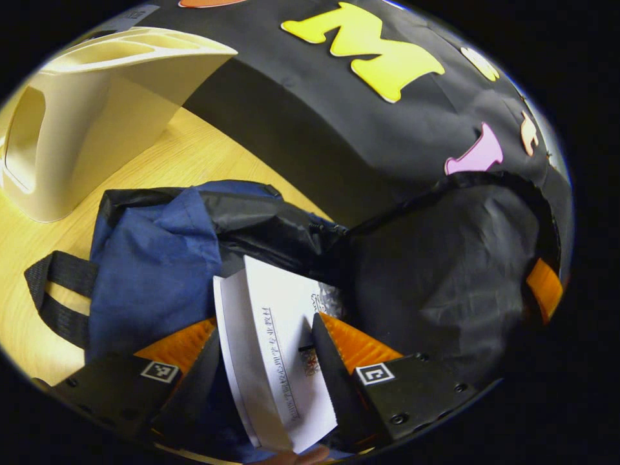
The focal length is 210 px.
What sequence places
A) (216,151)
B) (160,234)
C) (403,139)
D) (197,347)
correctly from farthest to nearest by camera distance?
(403,139) → (216,151) → (160,234) → (197,347)

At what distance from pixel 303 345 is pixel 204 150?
13.58 inches

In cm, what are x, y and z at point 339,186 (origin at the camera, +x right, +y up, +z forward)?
(7.4, 12.6, 48.7)

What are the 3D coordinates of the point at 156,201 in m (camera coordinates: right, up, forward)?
(-0.114, 0.028, 0.121)

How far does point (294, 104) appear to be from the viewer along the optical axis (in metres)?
0.35

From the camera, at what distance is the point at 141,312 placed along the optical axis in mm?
79

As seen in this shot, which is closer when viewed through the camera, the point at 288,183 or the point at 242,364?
the point at 242,364

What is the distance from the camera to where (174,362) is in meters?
0.06

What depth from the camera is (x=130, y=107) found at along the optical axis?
0.08 metres

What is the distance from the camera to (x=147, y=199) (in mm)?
113

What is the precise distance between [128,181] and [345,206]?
0.46 metres

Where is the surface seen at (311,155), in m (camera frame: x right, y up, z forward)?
(0.009, 0.197, 0.438)

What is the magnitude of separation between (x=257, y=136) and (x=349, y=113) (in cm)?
21.2

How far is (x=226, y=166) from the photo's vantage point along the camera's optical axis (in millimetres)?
315

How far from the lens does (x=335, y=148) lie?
0.43 m

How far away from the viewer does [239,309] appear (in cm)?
11.1

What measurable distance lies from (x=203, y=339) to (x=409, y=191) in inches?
21.06

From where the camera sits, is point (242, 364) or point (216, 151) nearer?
point (242, 364)

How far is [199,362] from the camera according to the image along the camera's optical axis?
0.225 feet

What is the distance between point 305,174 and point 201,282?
403 mm

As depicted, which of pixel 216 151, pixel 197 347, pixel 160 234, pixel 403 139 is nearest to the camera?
pixel 197 347

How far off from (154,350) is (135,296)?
39mm

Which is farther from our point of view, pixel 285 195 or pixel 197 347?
pixel 285 195
